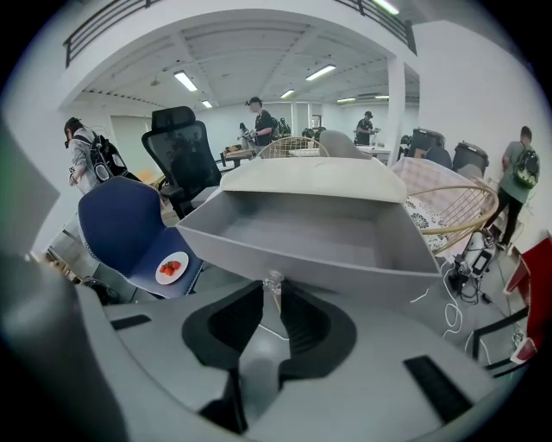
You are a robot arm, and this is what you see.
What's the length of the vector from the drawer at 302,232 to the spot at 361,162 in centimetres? 14.9
